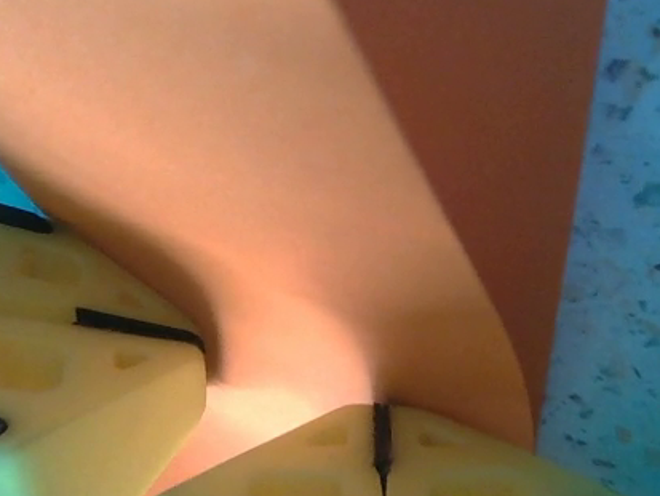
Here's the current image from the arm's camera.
Let me know the depth of point <264, 47>. Give it in centimetres. Leave out the unit. 8.2
How far from the camera would you say point <7, 55> is in centimetres? Leave out the unit. 11.1
From the viewpoint of this shot, is point <374, 82> under 3.3 cm away? no
Measure how far point <270, 309> and point <325, 437> are from each other. Give it in centimetres. Leave out the unit. 2.5
Could you estimate how far point <264, 0> is from the camera in centimetres? Leave out the unit. 8.0
Quick one: depth of point <270, 309> in centimetres? Leave out the unit. 9.9
Give the depth of point <315, 92> relative to the camera. Give it in centimetres. Leave out the unit. 8.0
